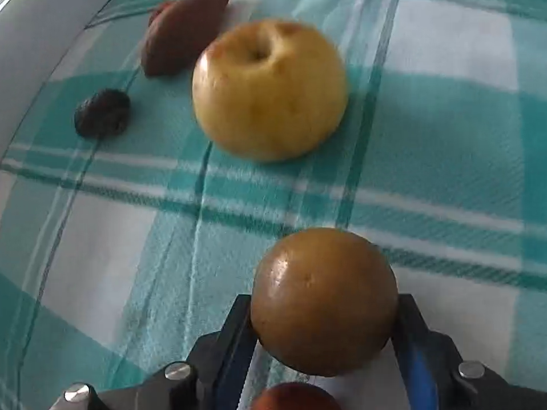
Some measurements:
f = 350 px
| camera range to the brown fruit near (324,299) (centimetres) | 9.1 |
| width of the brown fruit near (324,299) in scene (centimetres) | 4.2 |
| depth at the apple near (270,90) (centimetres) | 12.3 |
